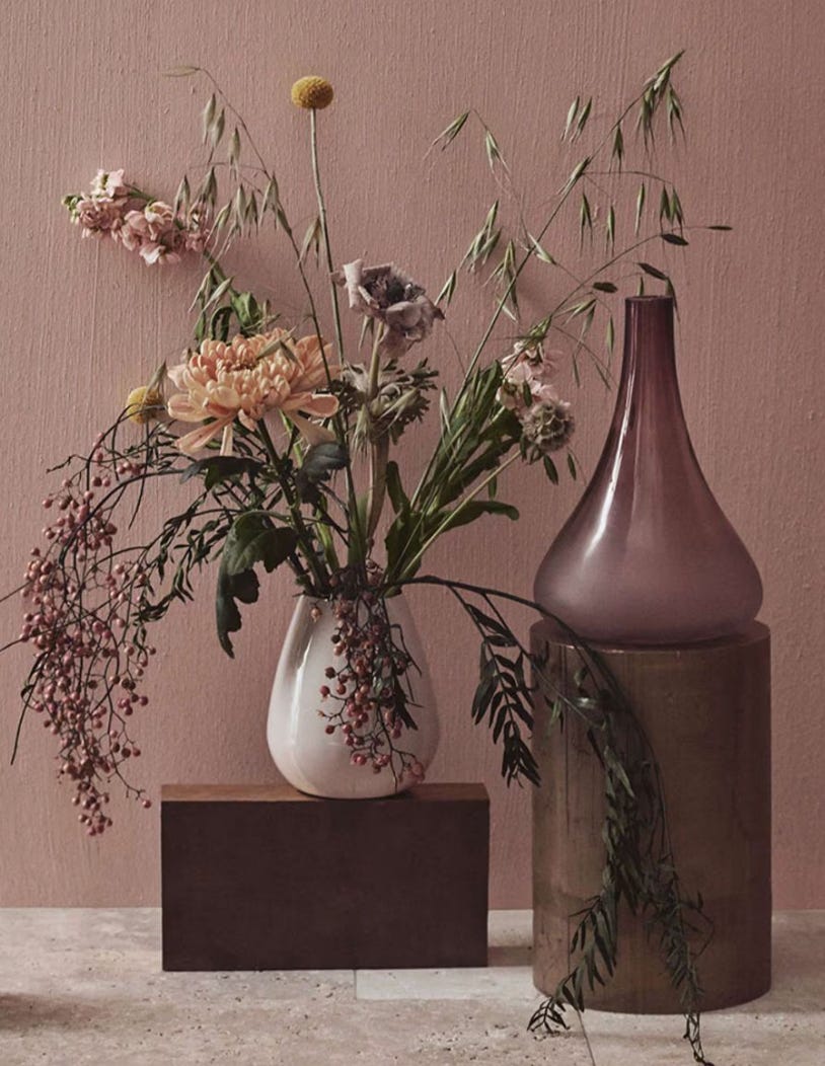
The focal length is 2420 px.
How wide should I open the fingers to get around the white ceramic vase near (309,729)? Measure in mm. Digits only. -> 120
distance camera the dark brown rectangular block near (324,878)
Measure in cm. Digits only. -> 174.5
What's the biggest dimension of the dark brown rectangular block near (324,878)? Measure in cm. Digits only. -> 23.3
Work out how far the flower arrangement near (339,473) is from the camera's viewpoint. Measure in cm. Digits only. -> 185.0
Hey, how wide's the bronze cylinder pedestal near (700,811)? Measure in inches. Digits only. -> 6.4
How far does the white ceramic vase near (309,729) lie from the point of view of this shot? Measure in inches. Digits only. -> 68.0
